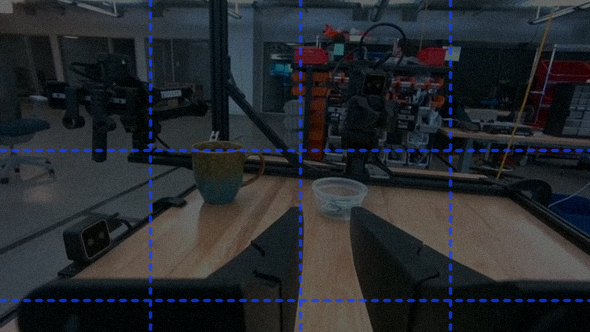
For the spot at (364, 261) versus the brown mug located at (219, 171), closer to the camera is the spot at (364, 261).
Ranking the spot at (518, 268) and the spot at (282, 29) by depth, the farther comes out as the spot at (282, 29).
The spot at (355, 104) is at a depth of 56.4cm.
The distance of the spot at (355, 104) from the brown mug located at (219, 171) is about 28.4cm.
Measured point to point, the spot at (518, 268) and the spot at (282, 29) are 515.4cm apart.
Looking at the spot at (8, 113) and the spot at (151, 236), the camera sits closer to the spot at (151, 236).
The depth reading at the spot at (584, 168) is 363.6cm.
